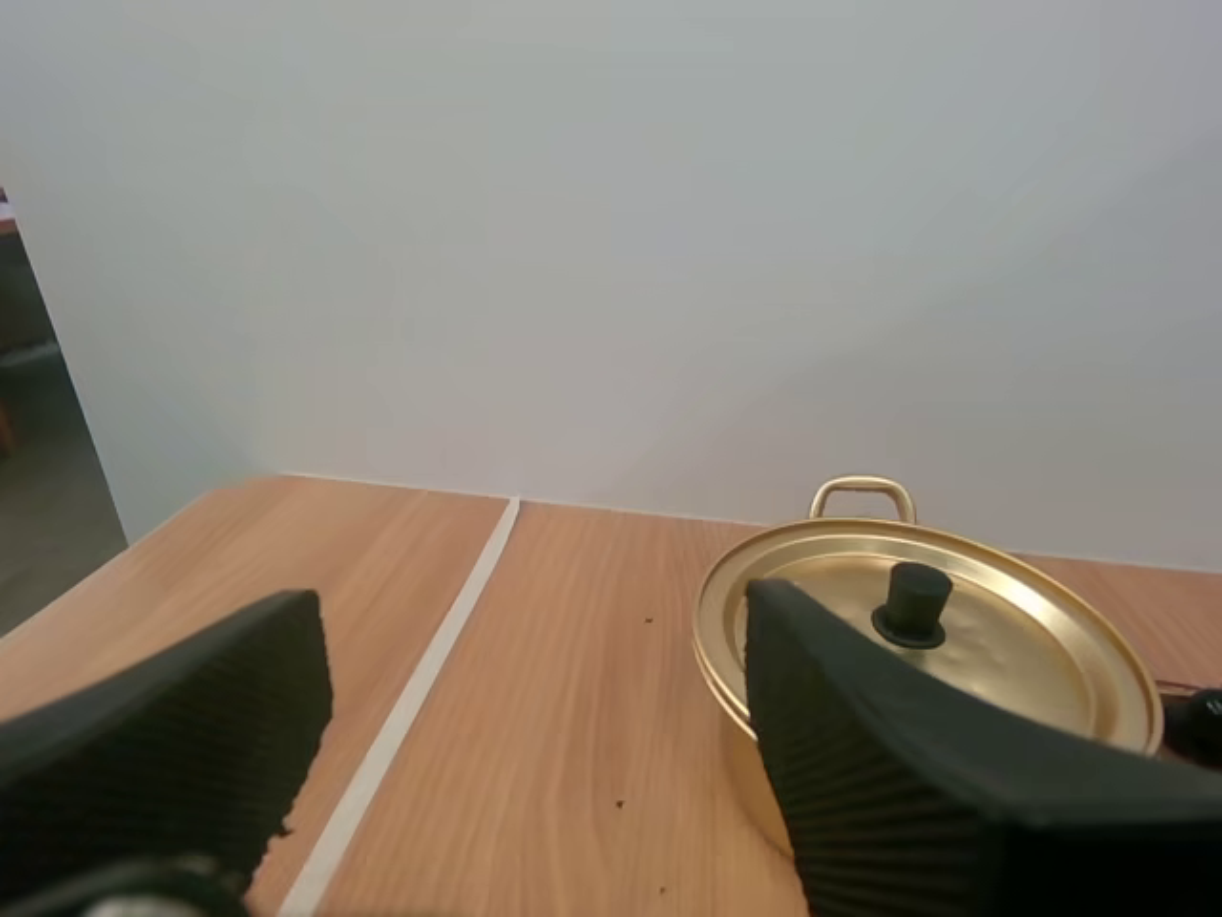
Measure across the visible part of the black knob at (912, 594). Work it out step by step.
True span ≈ 3.1 cm
Endpoints: (905, 645), (917, 564)
Span in pixels = sqrt((917 - 905)^2 + (645 - 564)^2) = 82 px
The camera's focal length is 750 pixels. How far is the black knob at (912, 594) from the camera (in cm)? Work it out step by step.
Distance from the camera = focal length * true span / span in pixels = 750 * 3.1 / 82 = 28.4 cm
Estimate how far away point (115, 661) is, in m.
0.36
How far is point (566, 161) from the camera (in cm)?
42.8
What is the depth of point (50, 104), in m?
0.45
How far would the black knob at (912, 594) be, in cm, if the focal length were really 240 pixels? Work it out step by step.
Distance from the camera = focal length * true span / span in pixels = 240 * 3.1 / 82 = 9.1 cm
